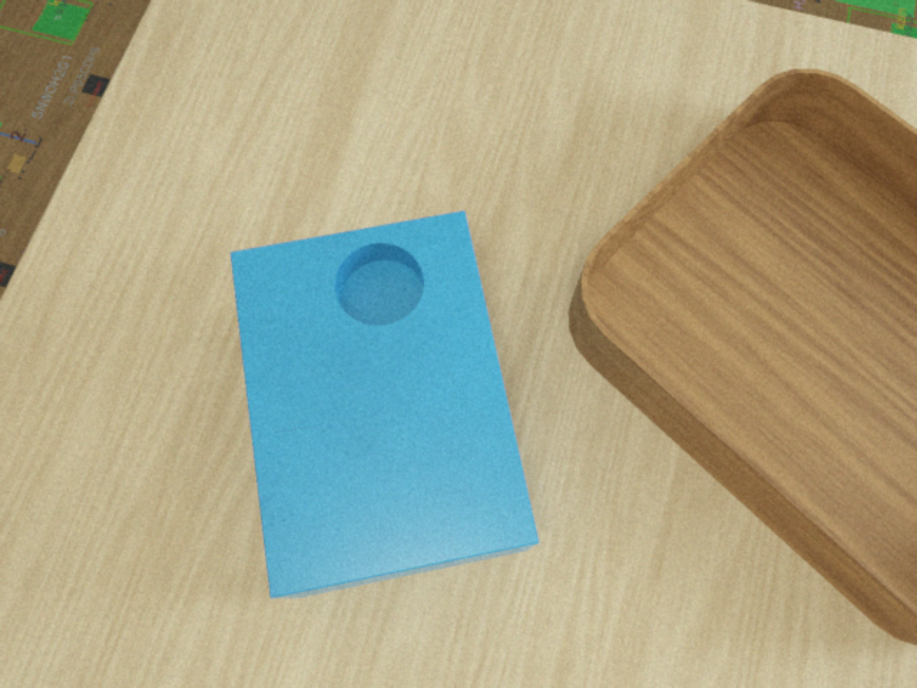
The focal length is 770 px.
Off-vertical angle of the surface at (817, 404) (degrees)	90°
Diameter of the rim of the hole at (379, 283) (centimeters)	3 cm
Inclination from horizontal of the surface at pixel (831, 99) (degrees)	90°
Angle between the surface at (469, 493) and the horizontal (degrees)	0°
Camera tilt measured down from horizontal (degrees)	72°
